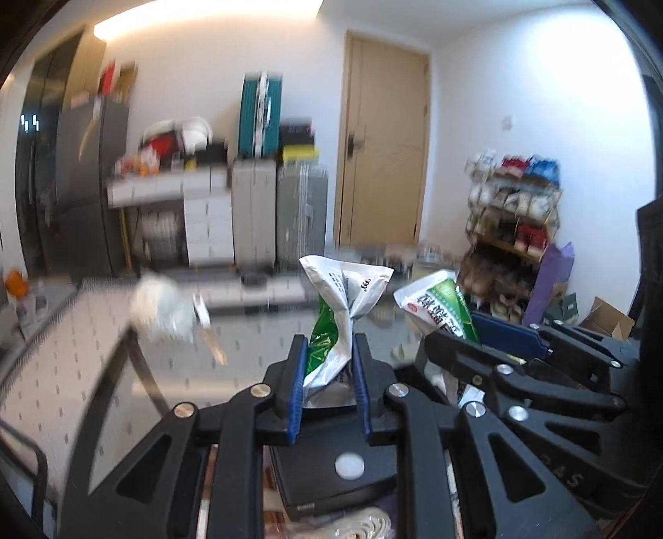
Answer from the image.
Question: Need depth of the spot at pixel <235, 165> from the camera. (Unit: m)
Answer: The camera is separated from the spot at pixel <235, 165> by 1.451m.

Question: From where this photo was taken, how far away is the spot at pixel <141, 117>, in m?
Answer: In camera coordinates, the spot at pixel <141, 117> has a depth of 1.387m.

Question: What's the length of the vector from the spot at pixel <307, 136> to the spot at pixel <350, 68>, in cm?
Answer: The spot at pixel <350, 68> lies at a distance from the spot at pixel <307, 136> of about 93.1cm.

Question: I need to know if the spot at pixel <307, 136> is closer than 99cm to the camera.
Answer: No

